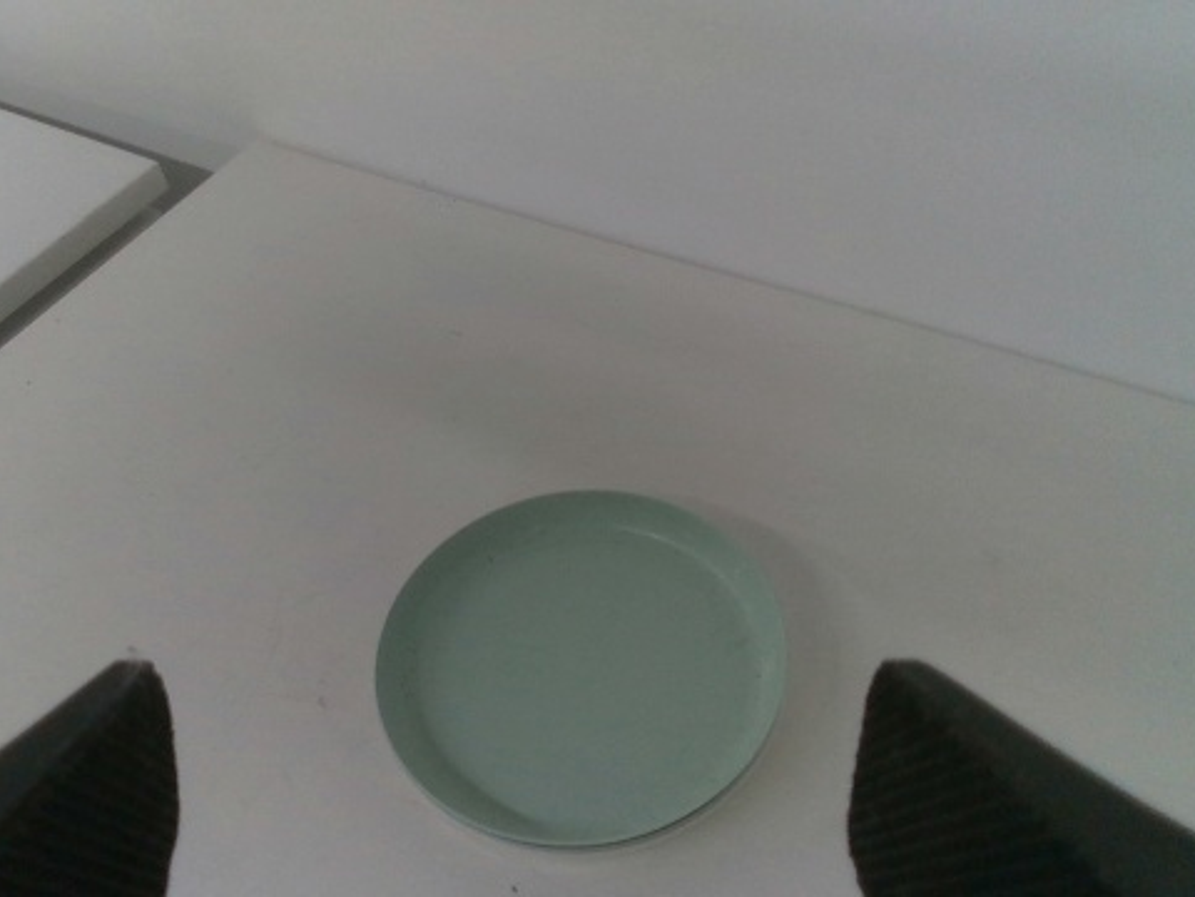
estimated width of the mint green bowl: 18 cm
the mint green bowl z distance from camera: 52 cm
